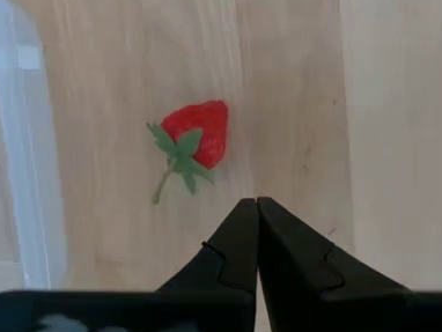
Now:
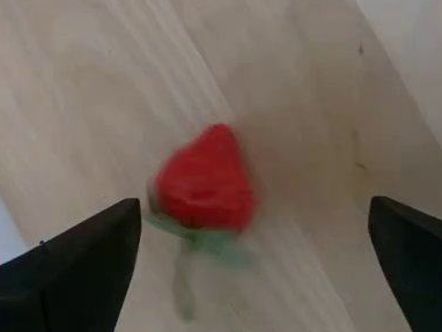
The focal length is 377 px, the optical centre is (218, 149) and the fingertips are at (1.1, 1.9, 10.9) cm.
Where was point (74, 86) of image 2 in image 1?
[143, 35]
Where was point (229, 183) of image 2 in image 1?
[214, 139]
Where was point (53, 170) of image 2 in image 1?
[100, 86]
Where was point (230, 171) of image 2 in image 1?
[217, 132]
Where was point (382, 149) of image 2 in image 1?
[320, 163]
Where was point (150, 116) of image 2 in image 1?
[187, 77]
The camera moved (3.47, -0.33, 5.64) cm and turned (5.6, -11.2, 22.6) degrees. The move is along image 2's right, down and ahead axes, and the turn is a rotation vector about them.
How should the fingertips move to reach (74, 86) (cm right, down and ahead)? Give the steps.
In image 1: (143, 35)
Lens distortion: small
Without the rotation = (143, 35) rotated by (-5.6, 11.2, -22.6) degrees = (188, 97)
Disparity in x = 188 - 74 = 114 px
Pixels from centre = 188 - 218 = -30 px
Depth = (focal length * move right - pixels from centre * move ahead) / disparity = (377 * 3.47 - (-30) * 5.64) / 114 = (1308.19 - (-169.2)) / 114 = 1477.39 / 114 = 13.0 cm
Right of the camera = (x - centre x) * depth / focal length = (74 - 218) * 13.0 / 377 = -5.0 cm
Down from the camera = (y - centre y) * depth / focal length = (86 - 149) * 13.0 / 377 = -2.2 cm
From the fingertips = (right, down, depth) - fingertips = (-5.0, -2.2, 13.0) - (1.1, 1.9, 10.9) = (-6.1, -4.1, 2.1) cm
If I closed now, would that point be between the fingertips? no
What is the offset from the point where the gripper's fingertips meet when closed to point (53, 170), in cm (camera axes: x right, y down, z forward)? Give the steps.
In image 1: (100, 86)
Lens distortion: small
Without the rotation = (100, 86) rotated by (-5.6, 11.2, -22.6) degrees = (169, 158)
Disparity in x = 169 - 53 = 116 px
Pixels from centre = 169 - 218 = -49 px
Depth = (focal length * move right - pixels from centre * move ahead) / disparity = (377 * 3.47 - (-49) * 5.64) / 116 = (1308.19 - (-276.36)) / 116 = 1584.55 / 116 = 13.7 cm
Right of the camera = (x - centre x) * depth / focal length = (53 - 218) * 13.7 / 377 = -6.0 cm
Down from the camera = (y - centre y) * depth / focal length = (170 - 149) * 13.7 / 377 = 0.8 cm
From the fingertips = (right, down, depth) - fingertips = (-6.0, 0.8, 13.7) - (1.1, 1.9, 10.9) = (-7.1, -1.1, 2.8) cm
If I closed now, would that point be between the fingertips? no
